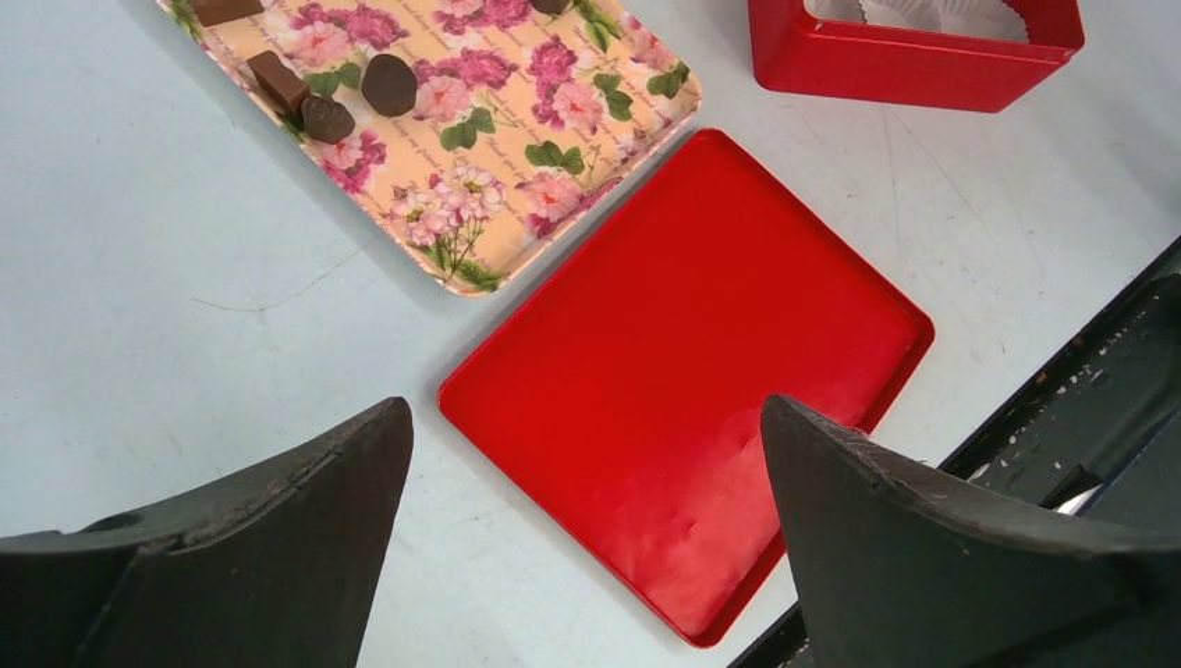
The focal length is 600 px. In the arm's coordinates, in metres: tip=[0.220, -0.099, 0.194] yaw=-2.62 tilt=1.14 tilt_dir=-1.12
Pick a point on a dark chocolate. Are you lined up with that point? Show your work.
Dark chocolate: at (392, 82)
Where the gripper would land, going straight down: (541, 451)
Error right in the image ≈ -0.091 m
Error up in the image ≈ 0.207 m
Image right, in the arm's axes = (cos(yaw), sin(yaw)) = (cos(-2.62), sin(-2.62)) = (-0.867, -0.498)
Image up, in the arm's axes = (-sin(yaw), cos(yaw)) = (0.498, -0.867)
Move = error right × image right + error up × image up = -0.091 × (-0.867, -0.498) + 0.207 × (0.498, -0.867) = (0.182, -0.134) m
New position = tip + move = (0.220, -0.099) + (0.182, -0.134) = (0.402, -0.233) m
Length of the move = √(0.182² + (-0.134)²) = 0.226 m
Lined up (within 0.02 m)? 0.226 ≥ 0.02, so no
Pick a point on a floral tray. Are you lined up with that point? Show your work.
Floral tray: at (554, 96)
Where the gripper would land, going straight down: (541, 451)
Error right in the image ≈ 0.005 m
Error up in the image ≈ 0.221 m
Image right, in the arm's axes = (cos(yaw), sin(yaw)) = (cos(-2.62), sin(-2.62)) = (-0.867, -0.498)
Image up, in the arm's axes = (-sin(yaw), cos(yaw)) = (0.498, -0.867)
Move = error right × image right + error up × image up = 0.005 × (-0.867, -0.498) + 0.221 × (0.498, -0.867) = (0.106, -0.194) m
New position = tip + move = (0.220, -0.099) + (0.106, -0.194) = (0.326, -0.293) m
Length of the move = √(0.106² + (-0.194)²) = 0.221 m
Lined up (within 0.02 m)? 0.221 ≥ 0.02, so no
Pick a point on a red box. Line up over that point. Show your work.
Red box: at (834, 59)
Where the gripper would land, going straight down: (541, 451)
Error right in the image ≈ 0.179 m
Error up in the image ≈ 0.242 m
Image right, in the arm's axes = (cos(yaw), sin(yaw)) = (cos(-2.62), sin(-2.62)) = (-0.867, -0.498)
Image up, in the arm's axes = (-sin(yaw), cos(yaw)) = (0.498, -0.867)
Move = error right × image right + error up × image up = 0.179 × (-0.867, -0.498) + 0.242 × (0.498, -0.867) = (-0.035, -0.299) m
New position = tip + move = (0.220, -0.099) + (-0.035, -0.299) = (0.185, -0.398) m
Length of the move = √((-0.035)² + (-0.299)²) = 0.301 m
Lined up already (within 0.02 m)? 0.301 ≥ 0.02, so no
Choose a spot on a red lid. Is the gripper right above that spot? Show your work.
Red lid: at (715, 306)
Where the gripper would land, going straight down: (541, 451)
Error right in the image ≈ 0.105 m
Error up in the image ≈ 0.088 m
Image right, in the arm's axes = (cos(yaw), sin(yaw)) = (cos(-2.62), sin(-2.62)) = (-0.867, -0.498)
Image up, in the arm's axes = (-sin(yaw), cos(yaw)) = (0.498, -0.867)
Move = error right × image right + error up × image up = 0.105 × (-0.867, -0.498) + 0.088 × (0.498, -0.867) = (-0.047, -0.129) m
New position = tip + move = (0.220, -0.099) + (-0.047, -0.129) = (0.173, -0.228) m
Length of the move = √((-0.047)² + (-0.129)²) = 0.137 m
Lined up (within 0.02 m)? 0.137 ≥ 0.02, so no
